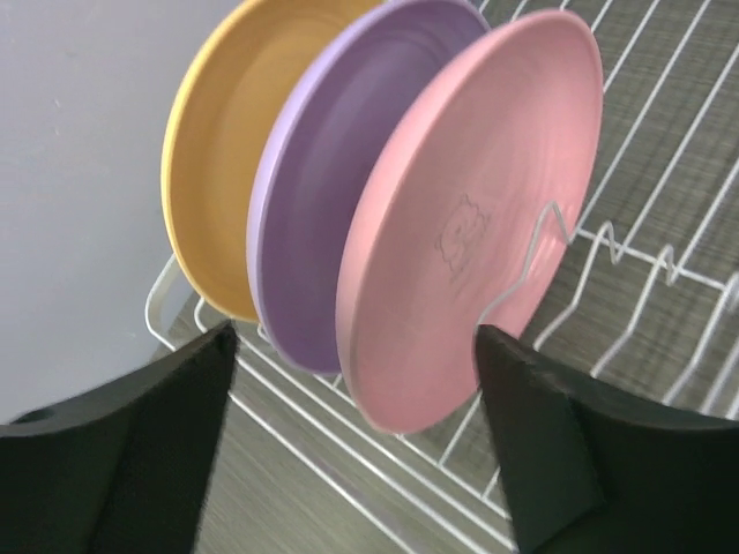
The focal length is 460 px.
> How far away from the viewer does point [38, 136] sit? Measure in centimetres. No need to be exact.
29 cm.
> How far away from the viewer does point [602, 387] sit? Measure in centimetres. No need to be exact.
9 cm.
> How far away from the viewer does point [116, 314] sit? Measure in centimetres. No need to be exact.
39 cm.
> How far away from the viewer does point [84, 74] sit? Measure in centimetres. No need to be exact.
30 cm.
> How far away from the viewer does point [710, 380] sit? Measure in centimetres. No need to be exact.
25 cm.
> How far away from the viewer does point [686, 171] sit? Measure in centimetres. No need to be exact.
29 cm.
